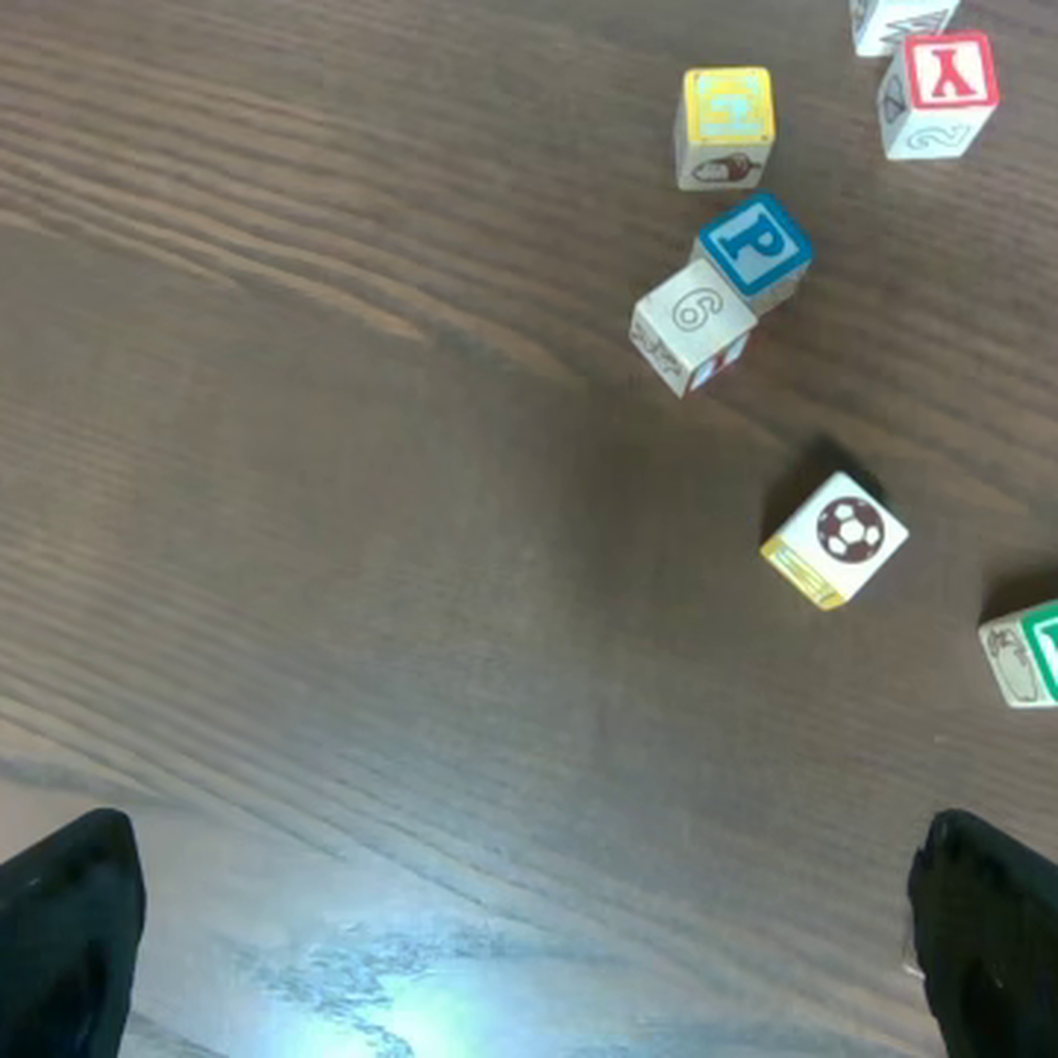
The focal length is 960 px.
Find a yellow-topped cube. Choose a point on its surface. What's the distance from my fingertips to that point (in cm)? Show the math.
Where the fingertips would meet: at (507, 868), depth ≈ 9.5 cm
Yellow-topped cube: at (724, 121), depth ≈ 33.4 cm
Ahead = object depth − fingertip depth = 33.4 − 9.5 = 23.9 cm
Right of the fingertips ≈ 7.4 cm
Down from the fingertips ≈ -17.7 cm
Distance = √(ahead² + right² + down²) = √(23.9² + 7.4² + (-17.7)²) = 30.6 cm
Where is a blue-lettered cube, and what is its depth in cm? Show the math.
Position in the image: (756, 245)
Edge pixels: (724, 218), (794, 289)
Apparent size = √((794 − 724)² + (289 − 218)²) = 100 px
Real size ≈ 3.4 cm
Distance from the camera = focal length × real size / apparent size = 960 × 3.4 / 100 = 32.6 cm
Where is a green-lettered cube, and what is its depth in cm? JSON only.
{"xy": [1056, 648], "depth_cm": 29.3}
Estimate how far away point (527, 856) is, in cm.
31.5
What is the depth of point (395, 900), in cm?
31.4
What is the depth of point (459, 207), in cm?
36.5
